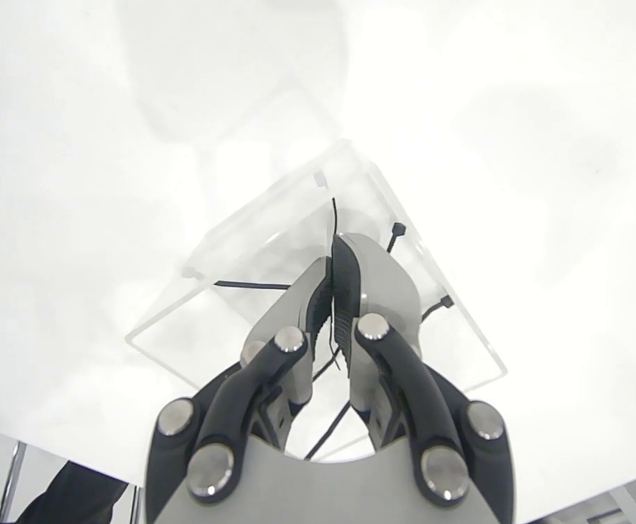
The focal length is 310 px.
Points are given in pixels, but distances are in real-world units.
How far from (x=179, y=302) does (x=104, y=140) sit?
0.236 ft

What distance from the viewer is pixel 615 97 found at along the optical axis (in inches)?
3.94

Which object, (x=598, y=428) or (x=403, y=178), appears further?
(x=598, y=428)

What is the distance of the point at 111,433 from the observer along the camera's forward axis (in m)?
0.196

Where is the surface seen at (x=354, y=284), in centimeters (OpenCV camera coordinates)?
(1.3, 0.8, 10.5)

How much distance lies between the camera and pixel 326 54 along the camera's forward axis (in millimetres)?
96

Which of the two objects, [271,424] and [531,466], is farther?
[531,466]

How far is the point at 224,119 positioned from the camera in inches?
4.18

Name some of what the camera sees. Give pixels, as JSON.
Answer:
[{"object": "thin black zip tie", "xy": [335, 217]}, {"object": "clear plastic plate", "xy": [249, 244]}]

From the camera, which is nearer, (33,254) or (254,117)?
(254,117)

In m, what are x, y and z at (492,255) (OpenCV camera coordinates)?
(0.077, -0.003, 0.132)

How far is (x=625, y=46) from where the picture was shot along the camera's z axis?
0.304ft

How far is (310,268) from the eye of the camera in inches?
4.73

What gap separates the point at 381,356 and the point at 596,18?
123 mm

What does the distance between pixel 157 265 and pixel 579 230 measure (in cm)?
18.1

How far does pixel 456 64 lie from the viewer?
0.096 m

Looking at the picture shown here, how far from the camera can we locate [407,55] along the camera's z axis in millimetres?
95
